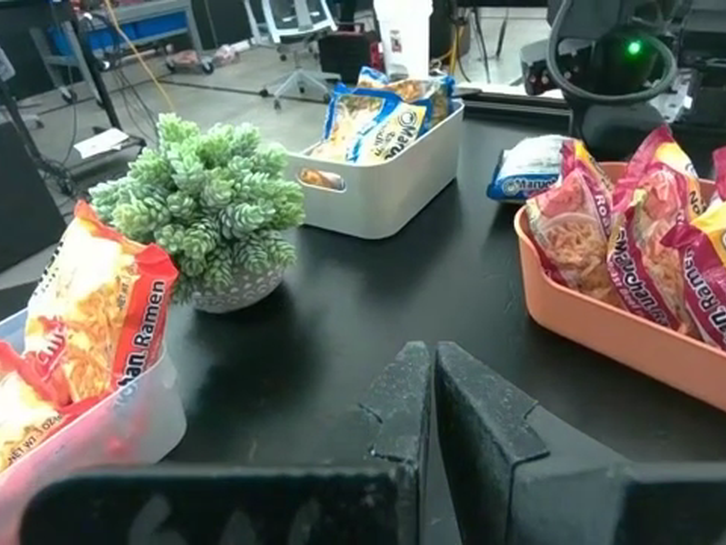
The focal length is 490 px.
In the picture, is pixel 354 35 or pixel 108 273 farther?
pixel 354 35

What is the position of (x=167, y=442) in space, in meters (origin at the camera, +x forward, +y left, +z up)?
(0.301, 0.118, -0.103)

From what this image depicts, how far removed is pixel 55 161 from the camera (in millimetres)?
2909

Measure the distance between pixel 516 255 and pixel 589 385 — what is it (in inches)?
6.05

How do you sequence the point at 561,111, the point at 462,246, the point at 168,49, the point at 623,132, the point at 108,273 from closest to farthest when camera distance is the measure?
the point at 108,273, the point at 623,132, the point at 462,246, the point at 561,111, the point at 168,49

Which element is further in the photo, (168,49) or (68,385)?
(168,49)

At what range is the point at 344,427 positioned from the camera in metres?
0.07

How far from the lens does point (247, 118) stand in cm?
357.3

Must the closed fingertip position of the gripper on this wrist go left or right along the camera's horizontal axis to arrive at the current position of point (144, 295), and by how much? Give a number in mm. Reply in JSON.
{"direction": "left", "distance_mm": 129}

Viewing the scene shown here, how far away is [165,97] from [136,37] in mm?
562

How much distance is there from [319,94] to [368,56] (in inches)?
18.83

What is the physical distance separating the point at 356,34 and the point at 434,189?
3.68 metres

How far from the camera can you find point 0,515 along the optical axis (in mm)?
222

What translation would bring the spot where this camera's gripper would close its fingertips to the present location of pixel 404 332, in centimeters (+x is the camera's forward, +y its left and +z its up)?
(26.0, -1.6, -2.5)

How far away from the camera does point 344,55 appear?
3.90 meters

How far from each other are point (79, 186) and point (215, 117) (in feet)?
3.93

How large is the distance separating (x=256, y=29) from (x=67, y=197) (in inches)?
72.80

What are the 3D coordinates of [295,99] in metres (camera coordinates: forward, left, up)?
(3.828, 0.515, 1.338)

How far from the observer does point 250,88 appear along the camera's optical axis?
411.4 centimetres

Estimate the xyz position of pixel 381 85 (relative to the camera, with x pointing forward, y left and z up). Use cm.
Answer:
(54.4, -2.2, 20.7)

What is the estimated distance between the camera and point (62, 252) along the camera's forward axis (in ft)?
1.01

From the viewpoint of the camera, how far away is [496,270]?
41.7 centimetres

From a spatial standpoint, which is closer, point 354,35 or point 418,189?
point 418,189

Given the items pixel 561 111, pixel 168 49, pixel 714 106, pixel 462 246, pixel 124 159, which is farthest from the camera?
pixel 168 49

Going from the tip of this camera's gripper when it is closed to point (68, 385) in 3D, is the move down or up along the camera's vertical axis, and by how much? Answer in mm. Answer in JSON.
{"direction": "down", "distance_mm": 43}

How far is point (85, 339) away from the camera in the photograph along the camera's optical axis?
272 mm

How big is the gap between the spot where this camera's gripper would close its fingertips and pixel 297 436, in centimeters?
22.0
